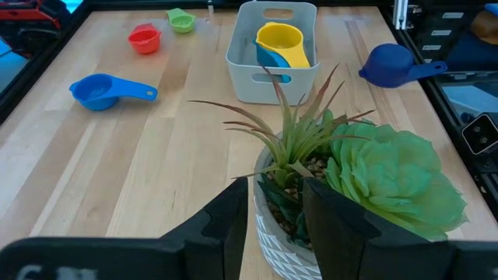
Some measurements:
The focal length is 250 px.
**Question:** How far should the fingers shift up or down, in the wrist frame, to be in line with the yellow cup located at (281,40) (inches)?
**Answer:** up 2.9 inches

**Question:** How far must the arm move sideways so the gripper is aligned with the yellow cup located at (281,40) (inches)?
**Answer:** right 1.7 inches

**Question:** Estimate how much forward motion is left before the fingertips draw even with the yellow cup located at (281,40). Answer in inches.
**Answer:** 15.2 inches

